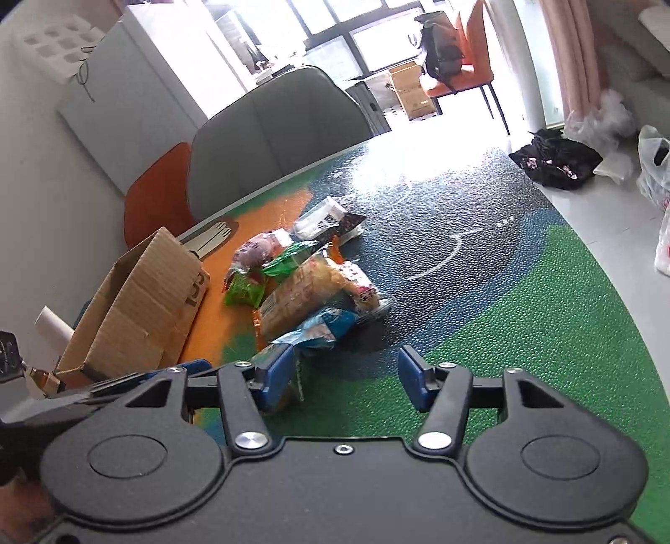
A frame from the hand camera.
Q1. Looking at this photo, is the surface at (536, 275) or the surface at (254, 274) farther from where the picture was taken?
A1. The surface at (254, 274)

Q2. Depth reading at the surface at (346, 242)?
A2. Around 304 mm

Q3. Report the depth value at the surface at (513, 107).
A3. Around 1525 mm

